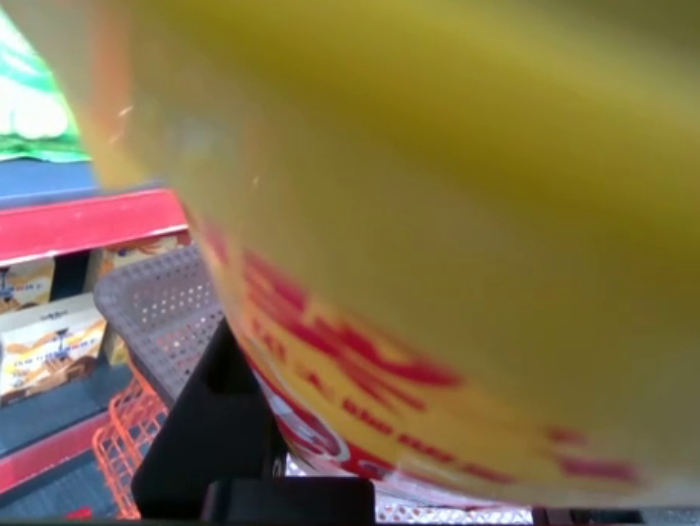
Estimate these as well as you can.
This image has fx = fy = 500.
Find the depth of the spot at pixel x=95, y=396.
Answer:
27 inches or so.
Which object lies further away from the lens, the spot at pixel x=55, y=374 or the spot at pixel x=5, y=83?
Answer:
The spot at pixel x=55, y=374 is the more distant one.
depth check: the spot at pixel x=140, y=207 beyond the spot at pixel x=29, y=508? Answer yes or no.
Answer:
no
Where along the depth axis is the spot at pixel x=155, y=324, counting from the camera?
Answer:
Looks like 19 inches.
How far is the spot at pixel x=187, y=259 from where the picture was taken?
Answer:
The spot at pixel x=187, y=259 sits about 19 inches away.
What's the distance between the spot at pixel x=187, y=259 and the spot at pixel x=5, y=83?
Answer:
Just about 8 inches.
